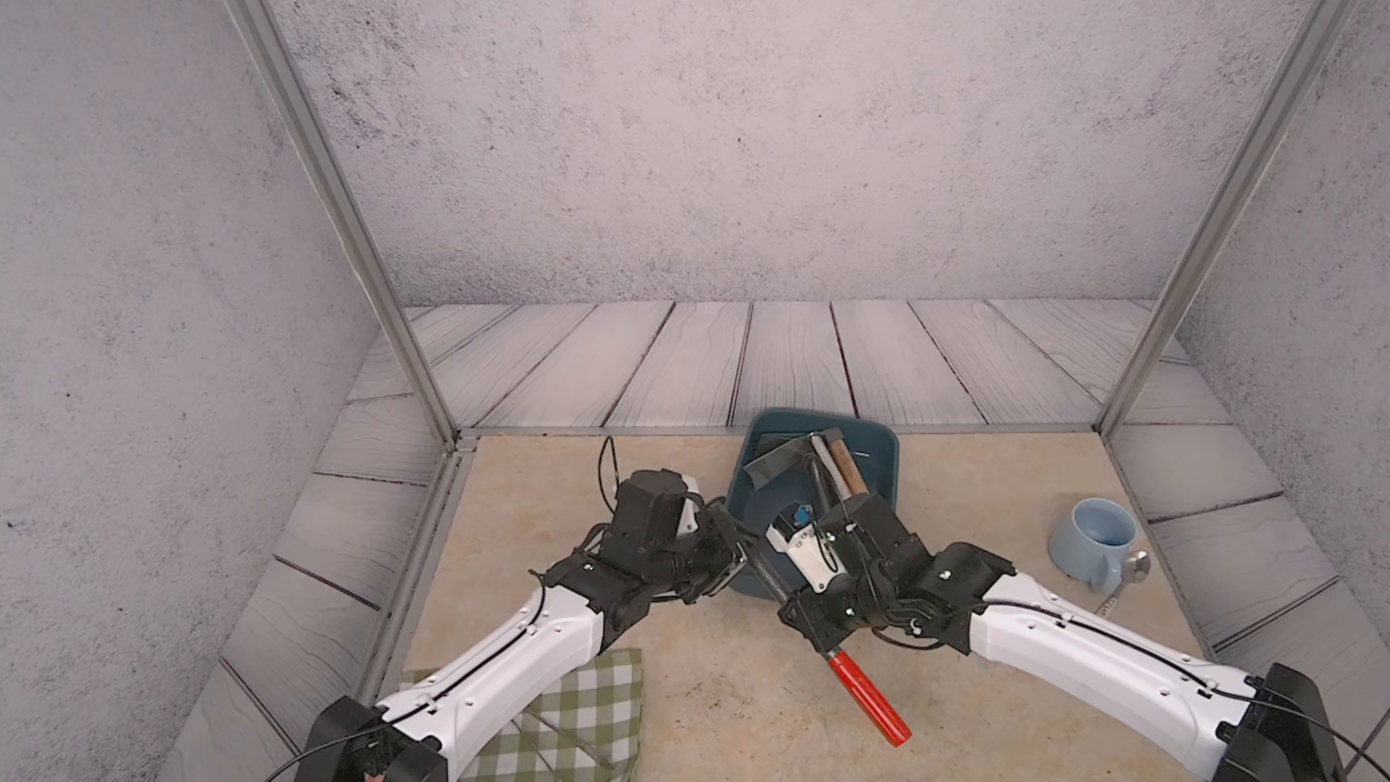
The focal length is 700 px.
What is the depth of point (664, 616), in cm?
100.1
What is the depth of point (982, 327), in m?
1.120
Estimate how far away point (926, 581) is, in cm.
57.7
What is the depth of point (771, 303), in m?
1.079
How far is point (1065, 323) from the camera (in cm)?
111.6
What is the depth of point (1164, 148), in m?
0.904
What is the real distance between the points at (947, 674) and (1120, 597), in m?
0.299
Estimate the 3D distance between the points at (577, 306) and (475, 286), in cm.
15.3
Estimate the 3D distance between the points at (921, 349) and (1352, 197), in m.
0.543
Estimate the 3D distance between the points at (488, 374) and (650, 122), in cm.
51.4
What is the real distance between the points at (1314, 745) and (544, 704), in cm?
78.6
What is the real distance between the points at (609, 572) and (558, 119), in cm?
60.1
